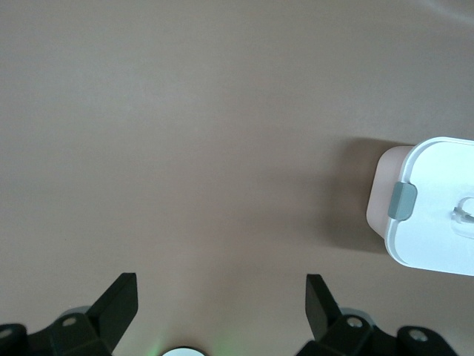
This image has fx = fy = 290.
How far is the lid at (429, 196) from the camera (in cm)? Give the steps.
Real span ~ 23.4 cm
Edges: (429, 139), (429, 269)
Span in the image = 269 - 139 = 130 px
Depth = focal length * real span / span in the image = 290 * 23.4 / 130 = 52.2 cm
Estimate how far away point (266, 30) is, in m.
0.579
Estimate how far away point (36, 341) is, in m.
0.102
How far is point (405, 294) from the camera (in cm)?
69.6
